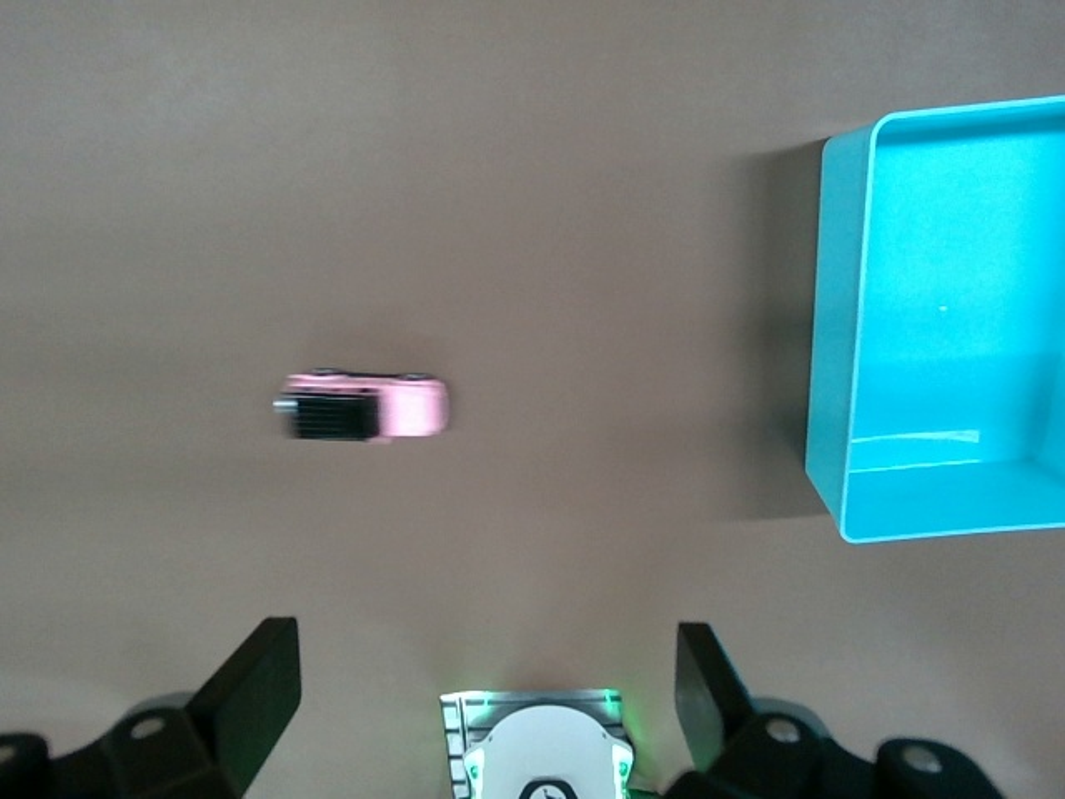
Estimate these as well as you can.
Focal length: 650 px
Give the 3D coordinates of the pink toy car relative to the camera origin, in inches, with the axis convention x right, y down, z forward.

(-7.2, 0.1, 22.1)

